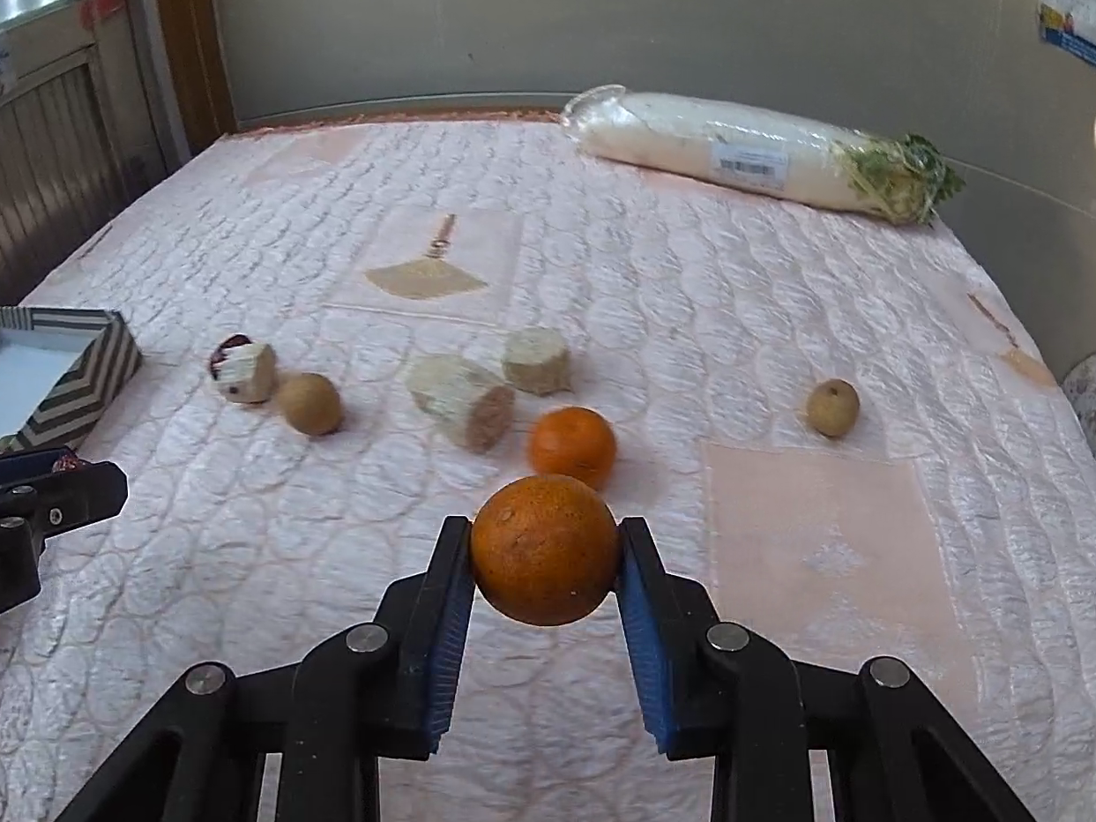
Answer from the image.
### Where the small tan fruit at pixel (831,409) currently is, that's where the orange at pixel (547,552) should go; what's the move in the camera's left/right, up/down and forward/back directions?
Right 12.2cm, then up 2.4cm, then forward 10.4cm.

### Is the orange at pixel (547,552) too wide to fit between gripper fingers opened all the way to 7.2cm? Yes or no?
No.

